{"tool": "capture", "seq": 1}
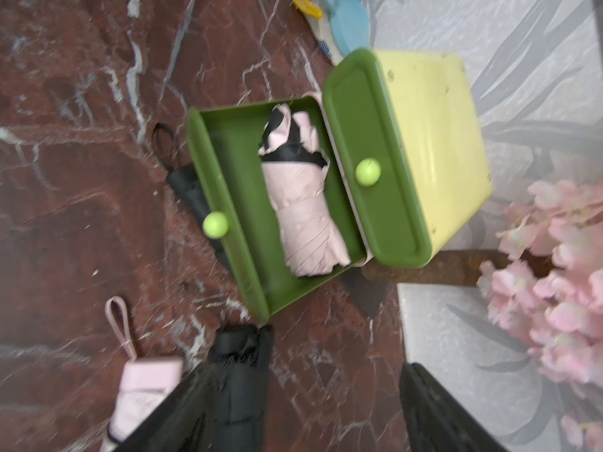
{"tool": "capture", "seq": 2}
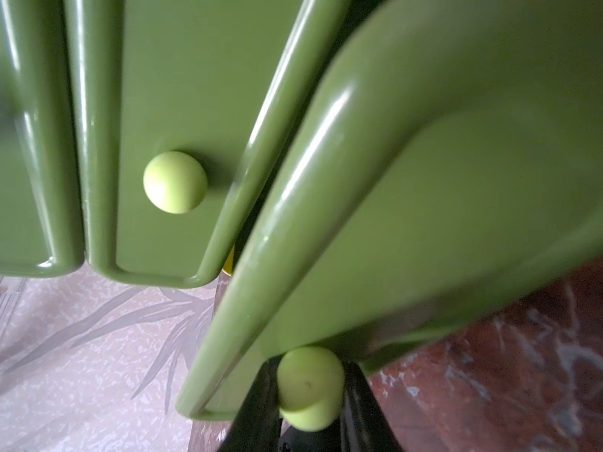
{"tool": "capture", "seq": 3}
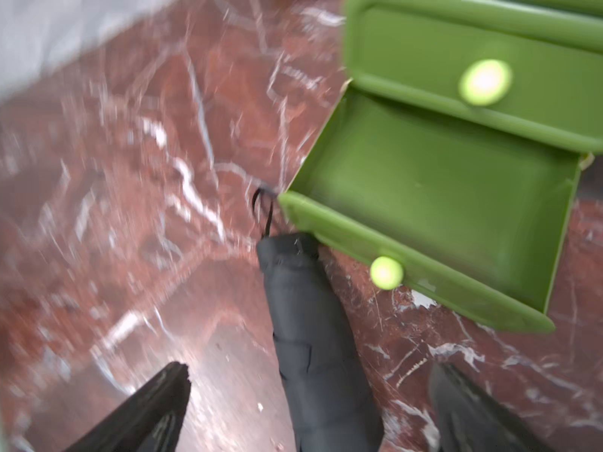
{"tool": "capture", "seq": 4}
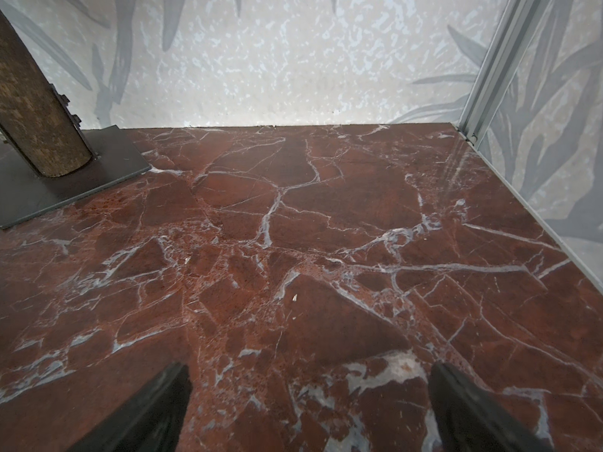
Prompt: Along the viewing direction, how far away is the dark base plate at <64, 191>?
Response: approximately 29.0 centimeters

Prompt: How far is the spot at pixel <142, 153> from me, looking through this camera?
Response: approximately 34.9 centimeters

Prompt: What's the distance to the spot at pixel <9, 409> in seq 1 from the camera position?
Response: approximately 22.1 centimeters

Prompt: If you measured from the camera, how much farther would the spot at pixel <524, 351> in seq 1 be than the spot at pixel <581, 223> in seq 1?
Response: approximately 21.1 centimeters

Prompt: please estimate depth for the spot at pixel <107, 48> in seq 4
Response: approximately 36.5 centimeters

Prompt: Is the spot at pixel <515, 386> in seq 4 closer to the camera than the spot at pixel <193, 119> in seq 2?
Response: no

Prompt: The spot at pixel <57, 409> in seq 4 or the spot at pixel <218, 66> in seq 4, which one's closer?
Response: the spot at pixel <57, 409> in seq 4

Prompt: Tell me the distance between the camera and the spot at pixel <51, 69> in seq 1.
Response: approximately 26.4 centimeters

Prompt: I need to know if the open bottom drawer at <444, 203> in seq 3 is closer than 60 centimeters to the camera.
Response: yes

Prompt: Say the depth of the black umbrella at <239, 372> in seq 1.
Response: approximately 29.2 centimeters

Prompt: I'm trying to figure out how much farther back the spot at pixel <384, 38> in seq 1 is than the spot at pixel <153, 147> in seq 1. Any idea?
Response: approximately 29.4 centimeters

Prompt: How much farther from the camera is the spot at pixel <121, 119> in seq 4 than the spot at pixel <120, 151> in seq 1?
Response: 13.8 centimeters

